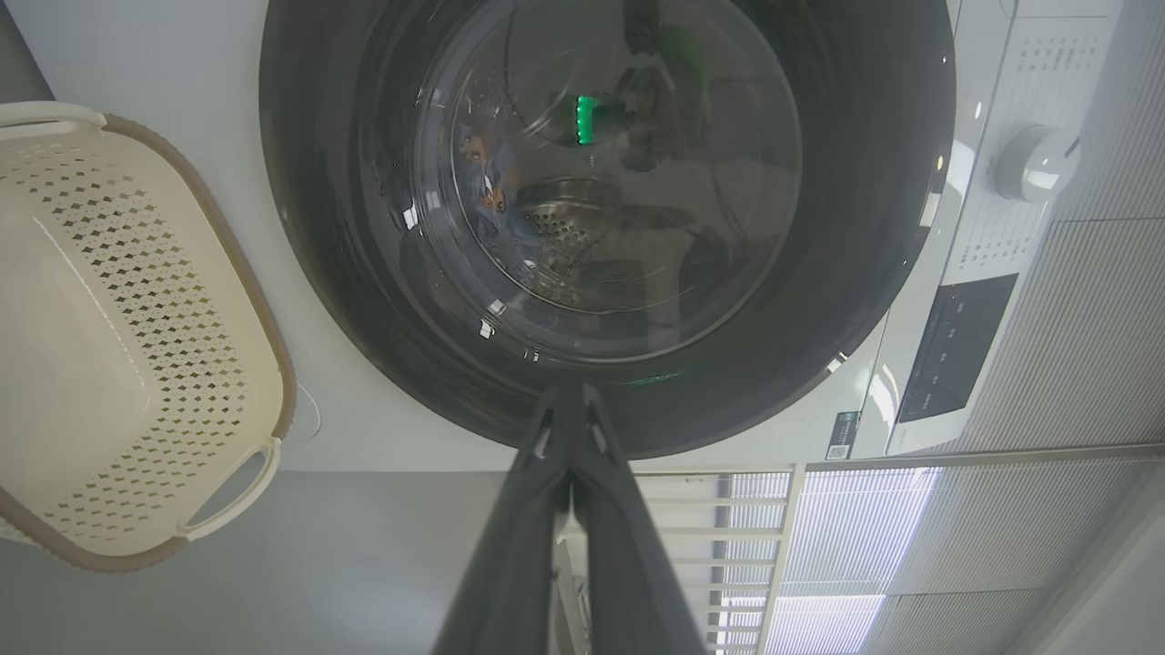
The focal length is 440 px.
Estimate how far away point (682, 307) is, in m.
0.383
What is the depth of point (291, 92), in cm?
28.3
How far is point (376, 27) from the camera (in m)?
0.267
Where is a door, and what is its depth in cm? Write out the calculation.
Location: (346, 228)
Edges: (284, 229), (917, 229)
Size in pixels = 917 - 284 = 633 px
Real size ~ 44.8 cm
Depth = focal length * real size / size in pixels = 440 * 44.8 / 633 = 31.1 cm
